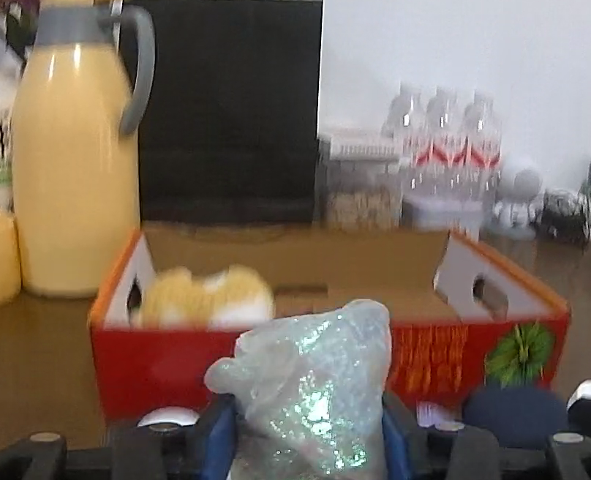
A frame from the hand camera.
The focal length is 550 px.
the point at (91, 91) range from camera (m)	0.493
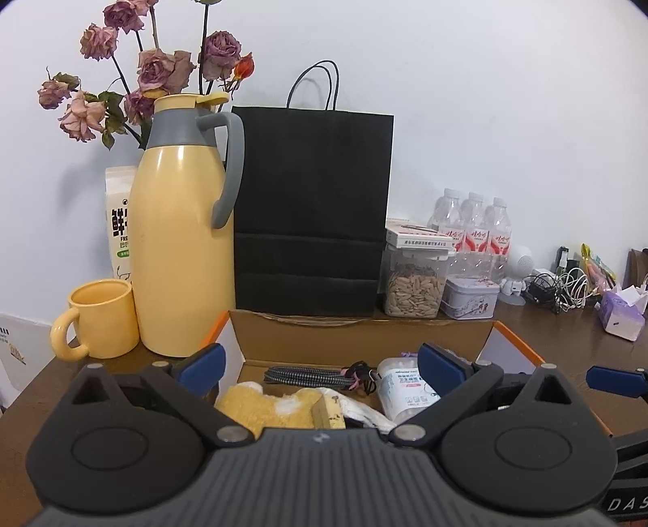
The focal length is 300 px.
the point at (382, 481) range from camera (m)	0.045
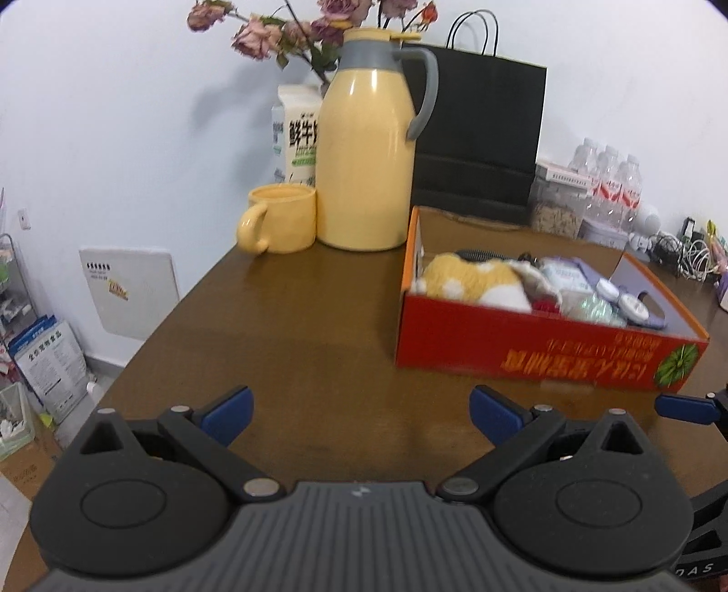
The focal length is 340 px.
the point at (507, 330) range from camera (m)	0.235
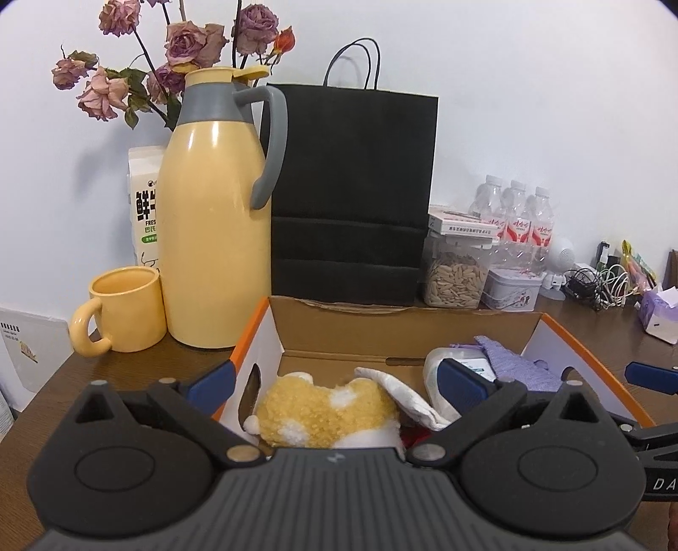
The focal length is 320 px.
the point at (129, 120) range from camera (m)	0.320
